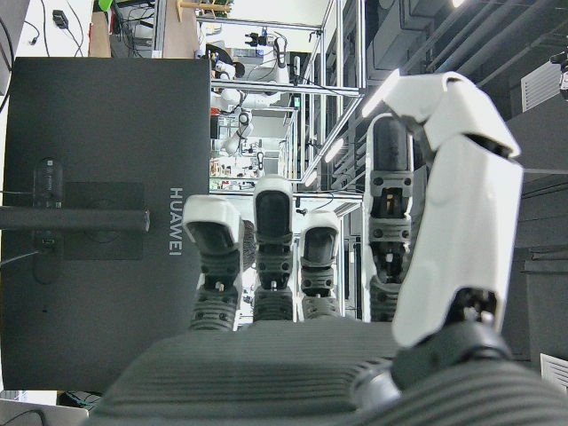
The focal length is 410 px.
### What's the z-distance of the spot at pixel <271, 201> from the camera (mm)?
185 mm.

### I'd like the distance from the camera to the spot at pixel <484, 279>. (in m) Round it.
0.09 m.

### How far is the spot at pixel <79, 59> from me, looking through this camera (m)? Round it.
0.66 m.

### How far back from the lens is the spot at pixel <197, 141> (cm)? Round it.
65 cm.

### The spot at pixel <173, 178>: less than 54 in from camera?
Yes.

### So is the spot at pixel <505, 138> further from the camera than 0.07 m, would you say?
Yes.

